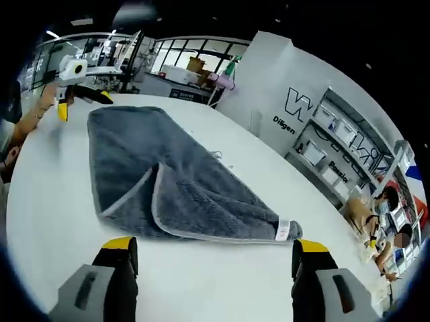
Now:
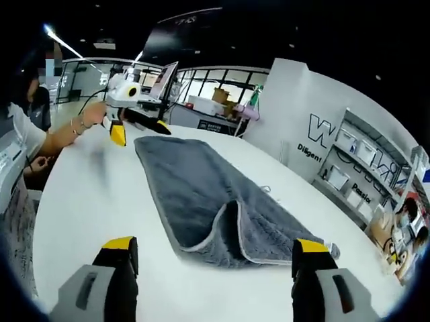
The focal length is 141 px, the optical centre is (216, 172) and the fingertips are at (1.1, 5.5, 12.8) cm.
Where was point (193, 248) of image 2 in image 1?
[104, 213]
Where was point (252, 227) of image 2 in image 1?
[177, 194]
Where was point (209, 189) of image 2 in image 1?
[146, 154]
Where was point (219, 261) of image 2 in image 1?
[131, 229]
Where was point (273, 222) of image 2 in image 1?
[214, 190]
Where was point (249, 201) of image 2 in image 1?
[189, 167]
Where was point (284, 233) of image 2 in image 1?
[223, 203]
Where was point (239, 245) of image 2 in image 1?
[152, 213]
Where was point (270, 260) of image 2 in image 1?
[195, 234]
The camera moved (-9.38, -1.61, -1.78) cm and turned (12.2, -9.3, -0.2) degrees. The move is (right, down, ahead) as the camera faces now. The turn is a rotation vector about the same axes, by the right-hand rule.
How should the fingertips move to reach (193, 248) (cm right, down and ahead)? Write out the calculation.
In image 1: (104, 213)
Lens distortion: too large to triangulate
Estimated depth: about 17.2 cm
Right of the camera: about -3.2 cm
Down from the camera: about 10.5 cm
Offset = (right, down, depth) - fingertips = (-3.2, 10.5, 17.2) - (1.1, 5.5, 12.8) = (-4.3, 5.0, 4.4) cm
Is that point where the fingertips would close? no
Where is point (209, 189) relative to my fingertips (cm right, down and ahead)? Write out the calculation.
In image 1: (146, 154)
Lens distortion: too large to triangulate
Estimated depth: about 33.2 cm
Right of the camera = (x - centre x) * depth / focal length = (209 - 216) * 33.2 / 141 = -1.6 cm
Down from the camera = (y - centre y) * depth / focal length = (189 - 172) * 33.2 / 141 = 4.0 cm
Offset = (right, down, depth) - fingertips = (-1.6, 4.0, 33.2) - (1.1, 5.5, 12.8) = (-2.7, -1.5, 20.4) cm
Is that point where the fingertips would close? no
